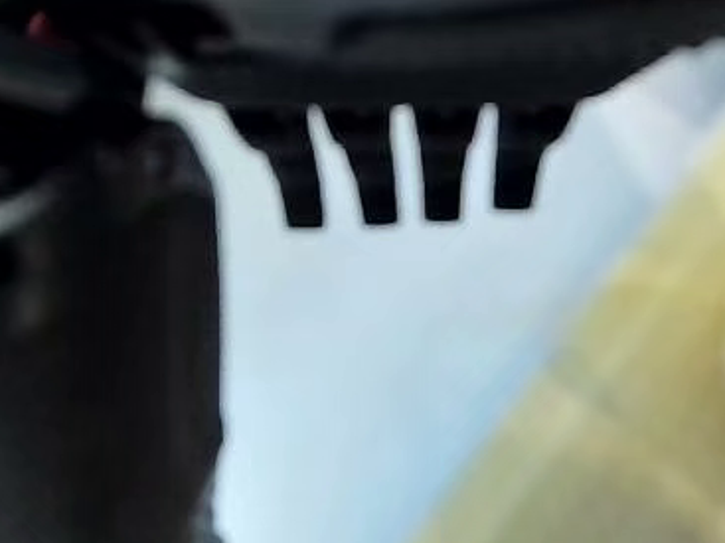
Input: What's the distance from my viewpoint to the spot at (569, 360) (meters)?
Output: 0.237 m, roughly.
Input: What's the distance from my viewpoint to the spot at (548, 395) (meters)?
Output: 0.239 m, roughly.
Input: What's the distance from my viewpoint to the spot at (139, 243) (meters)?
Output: 0.073 m, roughly.
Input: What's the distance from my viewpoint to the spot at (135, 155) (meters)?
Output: 0.068 m, roughly.
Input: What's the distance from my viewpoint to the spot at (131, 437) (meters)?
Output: 0.081 m, roughly.
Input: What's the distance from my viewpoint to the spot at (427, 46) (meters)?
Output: 0.058 m, roughly.
